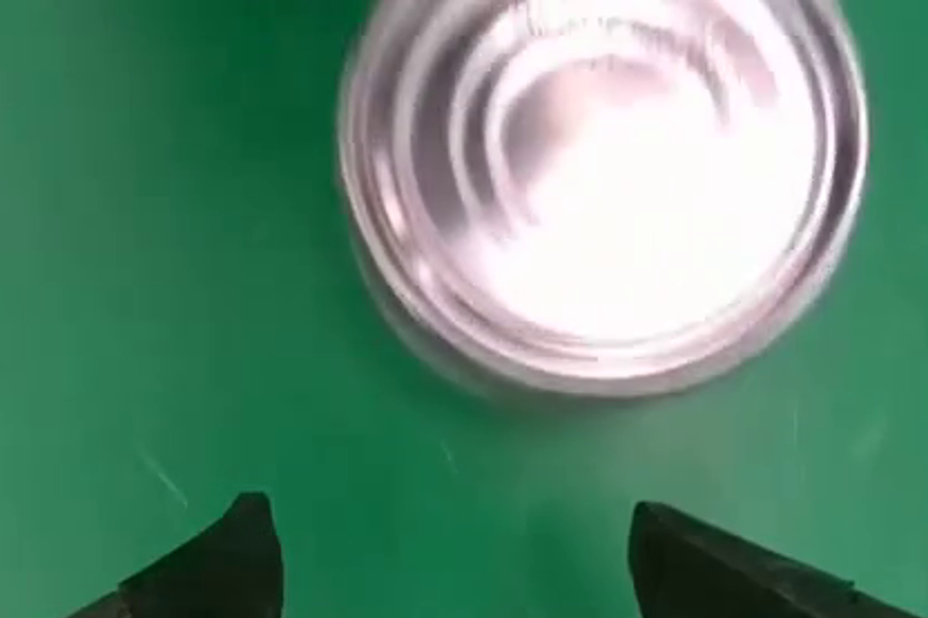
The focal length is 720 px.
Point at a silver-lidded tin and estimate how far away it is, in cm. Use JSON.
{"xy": [603, 148], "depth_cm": 13.4}
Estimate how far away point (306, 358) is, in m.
0.147
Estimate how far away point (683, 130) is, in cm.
13.4
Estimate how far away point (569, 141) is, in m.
0.135
